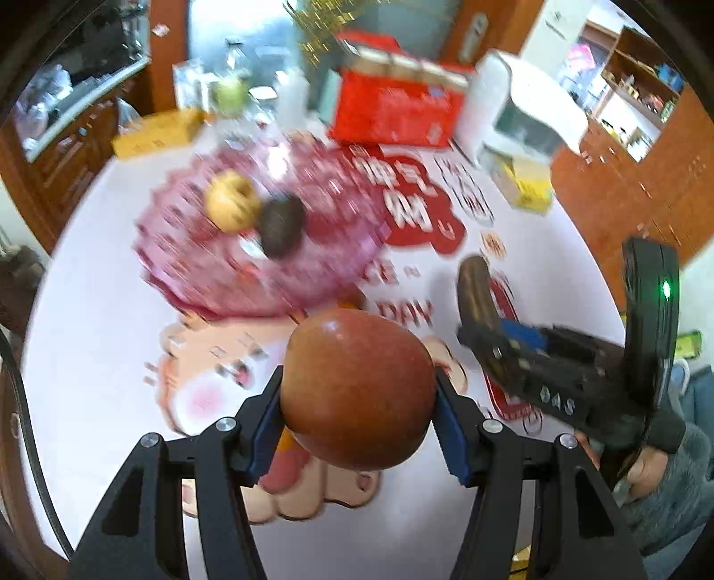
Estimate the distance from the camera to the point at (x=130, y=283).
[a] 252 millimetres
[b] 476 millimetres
a
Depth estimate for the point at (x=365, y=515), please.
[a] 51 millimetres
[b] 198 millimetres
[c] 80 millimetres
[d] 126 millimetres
b
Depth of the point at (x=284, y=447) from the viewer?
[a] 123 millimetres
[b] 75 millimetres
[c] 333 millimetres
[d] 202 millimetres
d
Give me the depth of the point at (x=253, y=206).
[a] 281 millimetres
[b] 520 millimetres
a
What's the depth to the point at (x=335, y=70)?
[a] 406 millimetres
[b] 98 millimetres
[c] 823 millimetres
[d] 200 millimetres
a
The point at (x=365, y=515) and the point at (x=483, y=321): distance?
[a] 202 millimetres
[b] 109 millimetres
a
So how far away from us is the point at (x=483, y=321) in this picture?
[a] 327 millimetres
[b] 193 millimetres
b
